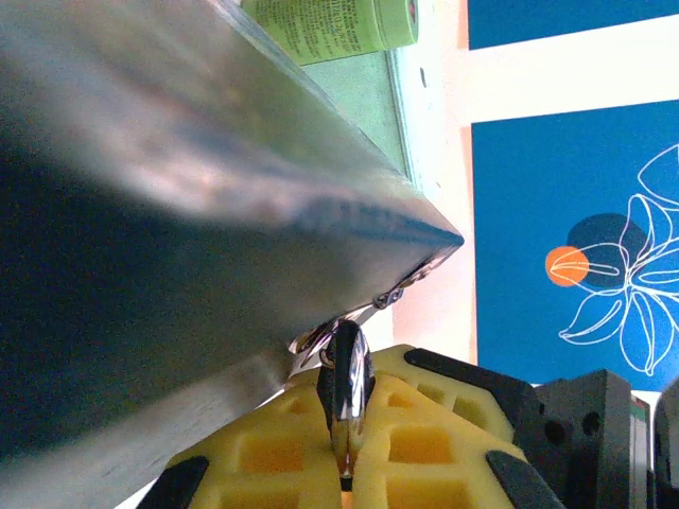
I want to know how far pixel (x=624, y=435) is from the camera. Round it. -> 4 in
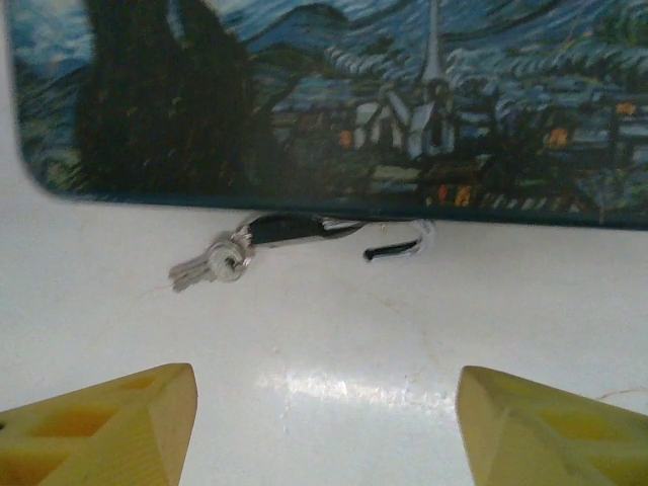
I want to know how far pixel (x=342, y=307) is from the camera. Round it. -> 6 in
